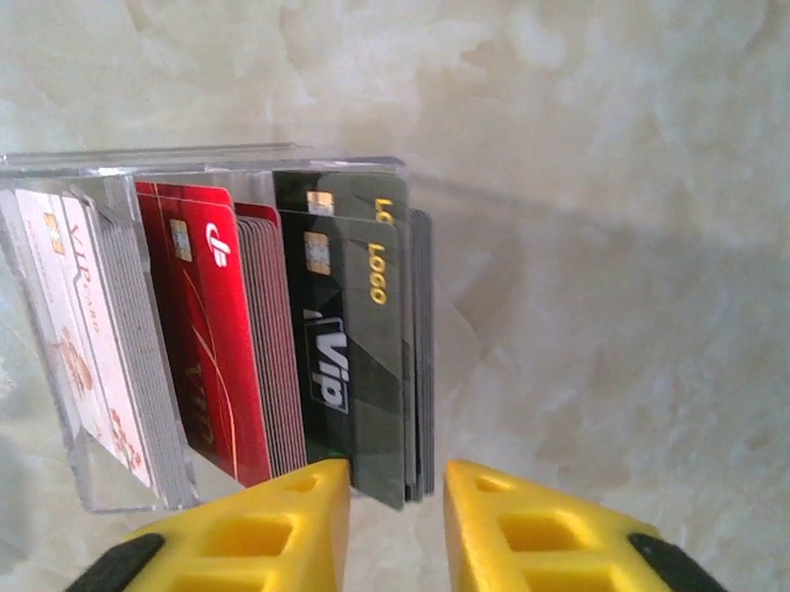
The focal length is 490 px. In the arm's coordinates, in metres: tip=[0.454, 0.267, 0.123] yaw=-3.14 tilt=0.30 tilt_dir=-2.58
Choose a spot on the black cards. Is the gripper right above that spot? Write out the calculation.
Black cards: pixel (352, 358)
Spot straight below the gripper: (357, 389)
Gap right in the image ≈ -0.001 m
Gap up in the image ≈ 0.009 m
Image right, in the arm's axes = (cos(yaw), sin(yaw)) = (cos(-3.14), sin(-3.14)) = (-1.000, -0.002)
Image up, in the arm's axes = (-sin(yaw), cos(yaw)) = (0.002, -1.000)
Move = gap right × image right + gap up × image up = -0.001 × (-1.000, -0.002) + 0.009 × (0.002, -1.000) = (0.001, -0.009) m
Goal = tip + move = (0.454, 0.267) + (0.001, -0.009) = (0.455, 0.258) m
Length of the move = √(0.001² + (-0.009)²) = 0.009 m
Lined up (within 0.02 m)? 0.009 < 0.02, so yes
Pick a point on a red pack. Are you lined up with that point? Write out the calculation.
Red pack: pixel (204, 345)
Spot straight below the gripper: (357, 389)
Gap right in the image ≈ -0.040 m
Gap up in the image ≈ 0.011 m
Image right, in the arm's axes = (cos(yaw), sin(yaw)) = (cos(-3.14), sin(-3.14)) = (-1.000, -0.002)
Image up, in the arm's axes = (-sin(yaw), cos(yaw)) = (0.002, -1.000)
Move = gap right × image right + gap up × image up = -0.040 × (-1.000, -0.002) + 0.011 × (0.002, -1.000) = (0.040, -0.011) m
Goal = tip + move = (0.454, 0.267) + (0.040, -0.011) = (0.494, 0.256) m
Length of the move = √(0.040² + (-0.011)²) = 0.041 m
Lined up (within 0.02 m)? 0.041 ≥ 0.02, so no
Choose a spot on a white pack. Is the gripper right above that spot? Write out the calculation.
White pack: pixel (74, 321)
Spot straight below the gripper: (357, 389)
Gap right in the image ≈ -0.074 m
Gap up in the image ≈ 0.018 m
Image right, in the arm's axes = (cos(yaw), sin(yaw)) = (cos(-3.14), sin(-3.14)) = (-1.000, -0.002)
Image up, in the arm's axes = (-sin(yaw), cos(yaw)) = (0.002, -1.000)
Move = gap right × image right + gap up × image up = -0.074 × (-1.000, -0.002) + 0.018 × (0.002, -1.000) = (0.074, -0.018) m
Goal = tip + move = (0.454, 0.267) + (0.074, -0.018) = (0.528, 0.249) m
Length of the move = √(0.074² + (-0.018)²) = 0.076 m
Lined up (within 0.02 m)? 0.076 ≥ 0.02, so no
